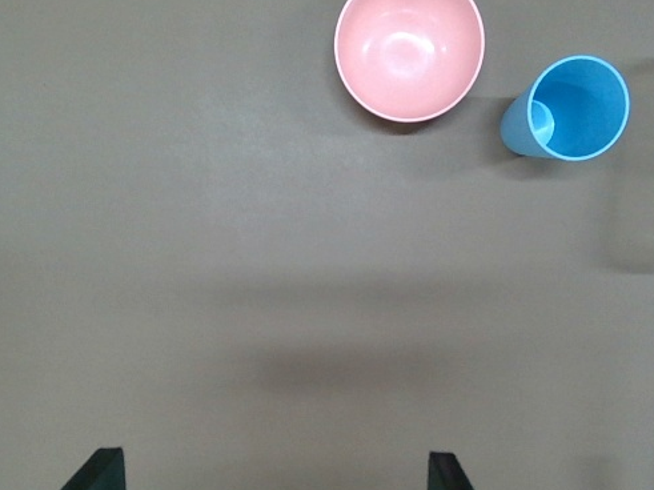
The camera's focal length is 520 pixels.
- From the camera's point of view, is the spot at pixel (x=123, y=336) more than 30 centimeters away? Answer yes or no.
- Yes
- Along the viewing direction, how far away is the spot at pixel (x=598, y=89)?
- 45.2 centimeters
- Based on this photo, what's the distance between the spot at pixel (x=598, y=89) and the spot at pixel (x=27, y=390)?
- 64.4 centimeters
- the depth at the spot at pixel (x=376, y=124)?
- 53.4 centimeters
- I need to know if the spot at pixel (x=622, y=32) is closer than 29 centimeters to the camera. Answer yes or no.
- No
